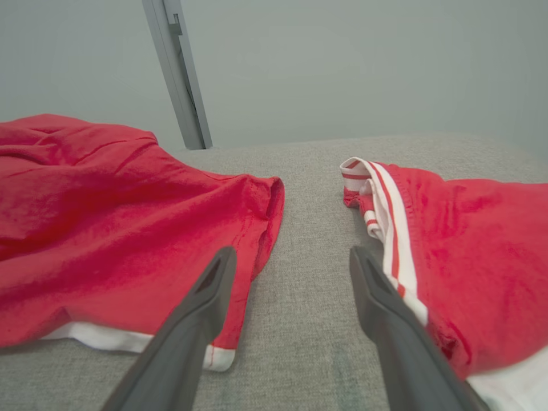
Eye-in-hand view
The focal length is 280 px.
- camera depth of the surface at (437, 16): 55.6 cm.
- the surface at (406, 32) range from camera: 57.3 cm.
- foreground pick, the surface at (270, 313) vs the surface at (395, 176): The surface at (270, 313).
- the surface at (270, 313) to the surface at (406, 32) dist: 64.3 cm.
